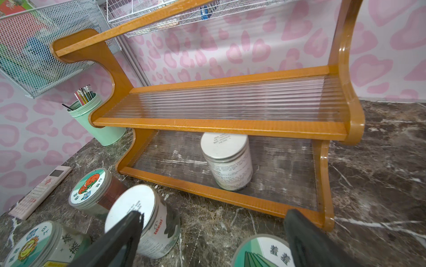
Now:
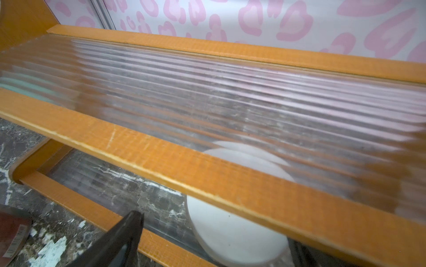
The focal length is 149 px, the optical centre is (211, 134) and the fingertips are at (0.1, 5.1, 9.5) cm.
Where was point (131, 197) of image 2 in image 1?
[179, 169]
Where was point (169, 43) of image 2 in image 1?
[189, 85]
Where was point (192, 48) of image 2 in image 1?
[202, 84]
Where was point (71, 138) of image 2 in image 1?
[156, 125]
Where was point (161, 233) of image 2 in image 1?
[198, 182]
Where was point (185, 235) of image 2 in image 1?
[211, 180]
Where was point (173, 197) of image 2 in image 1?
[202, 165]
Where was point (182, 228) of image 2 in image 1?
[209, 178]
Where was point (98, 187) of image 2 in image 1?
[160, 169]
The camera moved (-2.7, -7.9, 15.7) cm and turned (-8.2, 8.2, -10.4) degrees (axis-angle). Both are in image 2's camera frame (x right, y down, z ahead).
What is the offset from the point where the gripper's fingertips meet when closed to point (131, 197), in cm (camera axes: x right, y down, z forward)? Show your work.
Match in image 1: (179, 169)
Lens distortion: small
Without the rotation = (179, 169) rotated by (8.2, -8.2, 10.4) degrees = (153, 140)
Disparity in y = 140 - 197 = -57 px
Pixels from centre = 140 - 134 = 6 px
Depth = (focal length * move down - pixels from centre * move ahead) / disparity = (149 * (-7.9) - 6 * 15.7) / (-57) = (-1177.1 - 94.2) / (-57) = -1271.3 / (-57) = 22.3 cm
Right of the camera: about -12.0 cm
Down from the camera: about 8.8 cm
Offset = (right, down, depth) - fingertips = (-12.0, 8.8, 22.3) - (0.1, 5.1, 9.5) = (-12.1, 3.7, 12.8) cm
Would the fingertips close on that exact spot? no
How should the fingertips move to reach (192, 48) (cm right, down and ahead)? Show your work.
Match in image 1: (202, 84)
Lens distortion: small
Without the rotation = (202, 84) rotated by (8.2, -8.2, 10.4) degrees = (191, 55)
Disparity in y = 55 - 48 = 7 px, too small to triangulate
Depth by eye: about 16.3 cm
Right of the camera: about -2.1 cm
Down from the camera: about -8.7 cm
Offset = (right, down, depth) - fingertips = (-2.1, -8.7, 16.3) - (0.1, 5.1, 9.5) = (-2.2, -13.8, 6.8) cm
Would the fingertips close on that exact spot? no
